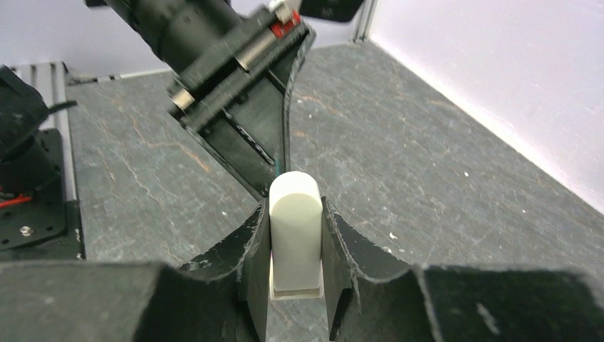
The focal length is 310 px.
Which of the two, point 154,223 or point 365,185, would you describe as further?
point 365,185

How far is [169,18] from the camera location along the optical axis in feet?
0.592

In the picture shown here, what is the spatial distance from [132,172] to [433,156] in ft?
1.584

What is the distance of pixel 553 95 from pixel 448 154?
20.6cm

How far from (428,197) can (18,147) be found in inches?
20.77

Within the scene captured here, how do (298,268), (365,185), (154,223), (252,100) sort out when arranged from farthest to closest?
1. (365,185)
2. (154,223)
3. (252,100)
4. (298,268)

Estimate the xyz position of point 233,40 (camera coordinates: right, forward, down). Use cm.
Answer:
(-3.8, 17.5, -7.5)

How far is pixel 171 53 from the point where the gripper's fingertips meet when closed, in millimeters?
126

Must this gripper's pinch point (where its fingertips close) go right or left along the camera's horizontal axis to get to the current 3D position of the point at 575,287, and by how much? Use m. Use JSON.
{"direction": "right", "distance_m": 0.031}

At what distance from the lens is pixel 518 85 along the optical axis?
573mm

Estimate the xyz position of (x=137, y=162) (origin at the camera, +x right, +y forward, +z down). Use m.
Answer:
(-0.238, 0.446, -0.013)

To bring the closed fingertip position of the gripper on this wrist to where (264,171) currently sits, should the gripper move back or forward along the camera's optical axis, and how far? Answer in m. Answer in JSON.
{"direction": "forward", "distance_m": 0.045}

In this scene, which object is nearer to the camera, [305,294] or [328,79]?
[305,294]

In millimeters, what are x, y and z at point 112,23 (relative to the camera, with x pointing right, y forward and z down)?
(-362, 586, -286)

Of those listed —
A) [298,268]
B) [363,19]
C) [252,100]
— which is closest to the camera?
[298,268]

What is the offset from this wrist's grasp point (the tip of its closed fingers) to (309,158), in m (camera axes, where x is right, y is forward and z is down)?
(0.016, 0.346, -0.038)

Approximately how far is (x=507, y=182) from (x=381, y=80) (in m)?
0.328

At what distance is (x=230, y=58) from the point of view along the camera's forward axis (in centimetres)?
17.7

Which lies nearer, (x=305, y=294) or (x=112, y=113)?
(x=305, y=294)

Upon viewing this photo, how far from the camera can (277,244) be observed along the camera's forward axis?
12.8 centimetres

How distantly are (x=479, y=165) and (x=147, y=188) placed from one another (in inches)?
21.07

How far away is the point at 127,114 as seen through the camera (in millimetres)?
514

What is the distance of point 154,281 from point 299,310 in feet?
1.092

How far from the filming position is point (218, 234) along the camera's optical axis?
386 mm

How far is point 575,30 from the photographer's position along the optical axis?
1.585 feet

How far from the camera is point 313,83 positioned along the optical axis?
25.45 inches

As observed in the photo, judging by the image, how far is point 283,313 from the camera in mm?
332
